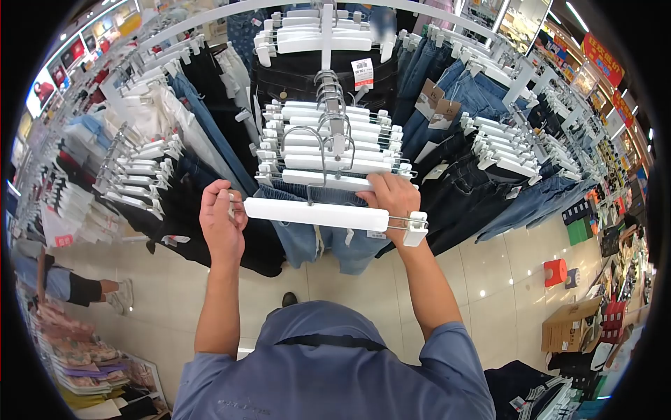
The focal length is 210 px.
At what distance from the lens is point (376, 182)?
0.34 meters

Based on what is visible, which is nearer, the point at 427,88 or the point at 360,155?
the point at 360,155

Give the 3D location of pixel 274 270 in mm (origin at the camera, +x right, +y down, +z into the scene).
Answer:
(-368, 350, 1293)

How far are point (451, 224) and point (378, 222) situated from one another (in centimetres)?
73.1

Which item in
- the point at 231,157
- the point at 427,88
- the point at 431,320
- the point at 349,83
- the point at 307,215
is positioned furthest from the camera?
the point at 231,157

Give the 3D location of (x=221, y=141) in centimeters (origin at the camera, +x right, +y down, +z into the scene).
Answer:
(-36.9, -24.7, 61.7)

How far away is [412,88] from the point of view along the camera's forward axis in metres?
0.71

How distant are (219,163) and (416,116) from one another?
69.3cm

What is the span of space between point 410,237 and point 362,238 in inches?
11.68

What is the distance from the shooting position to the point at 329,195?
422 millimetres

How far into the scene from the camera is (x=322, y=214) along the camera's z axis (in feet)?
0.89

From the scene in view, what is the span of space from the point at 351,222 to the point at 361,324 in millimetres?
274

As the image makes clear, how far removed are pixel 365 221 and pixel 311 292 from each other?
1234mm

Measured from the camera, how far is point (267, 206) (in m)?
0.28

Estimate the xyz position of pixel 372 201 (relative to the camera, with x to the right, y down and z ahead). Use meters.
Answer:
(0.070, -0.024, 0.365)

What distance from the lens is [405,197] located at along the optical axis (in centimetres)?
32.4

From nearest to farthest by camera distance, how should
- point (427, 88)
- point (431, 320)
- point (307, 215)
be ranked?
point (307, 215) → point (431, 320) → point (427, 88)

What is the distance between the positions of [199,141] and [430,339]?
2.393 feet

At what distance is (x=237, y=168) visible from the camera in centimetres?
74.5

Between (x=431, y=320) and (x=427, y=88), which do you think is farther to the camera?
(x=427, y=88)

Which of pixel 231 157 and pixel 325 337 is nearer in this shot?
pixel 325 337

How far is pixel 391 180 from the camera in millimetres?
339

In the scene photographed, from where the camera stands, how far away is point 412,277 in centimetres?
35.2
